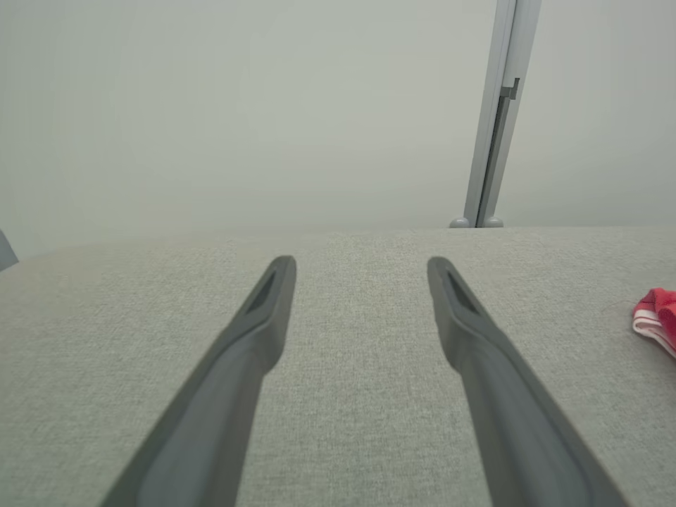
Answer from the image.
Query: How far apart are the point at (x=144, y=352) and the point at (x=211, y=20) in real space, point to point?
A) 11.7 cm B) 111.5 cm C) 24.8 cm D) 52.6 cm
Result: D
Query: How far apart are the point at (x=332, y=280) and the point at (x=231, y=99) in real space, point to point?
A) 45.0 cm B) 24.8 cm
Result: A
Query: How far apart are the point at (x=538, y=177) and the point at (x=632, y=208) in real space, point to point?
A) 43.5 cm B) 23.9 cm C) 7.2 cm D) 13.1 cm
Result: B
